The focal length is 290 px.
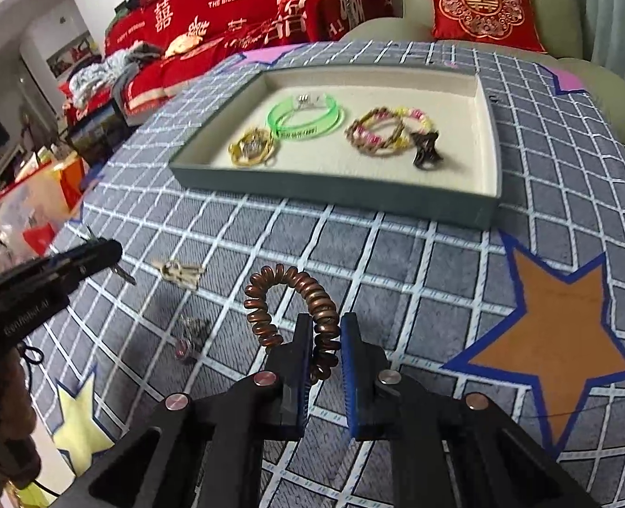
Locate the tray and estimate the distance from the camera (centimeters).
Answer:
(332, 193), 20.5 centimeters

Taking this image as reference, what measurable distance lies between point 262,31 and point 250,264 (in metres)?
1.226

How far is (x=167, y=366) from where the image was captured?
0.583 ft

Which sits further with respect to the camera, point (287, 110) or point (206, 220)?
point (287, 110)

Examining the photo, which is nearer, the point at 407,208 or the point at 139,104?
the point at 407,208

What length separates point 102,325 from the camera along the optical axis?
21.2 cm

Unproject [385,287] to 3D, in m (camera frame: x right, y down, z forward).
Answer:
(0.045, 0.021, 0.175)

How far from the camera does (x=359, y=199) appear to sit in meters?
0.201

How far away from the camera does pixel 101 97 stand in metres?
1.531

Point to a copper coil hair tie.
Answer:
[292,306]

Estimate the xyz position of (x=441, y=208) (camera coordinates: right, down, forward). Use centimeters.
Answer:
(8.5, -3.0, 17.6)

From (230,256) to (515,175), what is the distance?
248 millimetres

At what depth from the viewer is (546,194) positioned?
7.07 inches

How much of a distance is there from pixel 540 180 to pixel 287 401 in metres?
0.259

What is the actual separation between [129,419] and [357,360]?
195 mm

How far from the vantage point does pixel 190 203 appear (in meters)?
0.264

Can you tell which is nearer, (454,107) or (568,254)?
(568,254)

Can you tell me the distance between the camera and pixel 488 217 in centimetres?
16.4

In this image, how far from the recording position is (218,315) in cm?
19.1
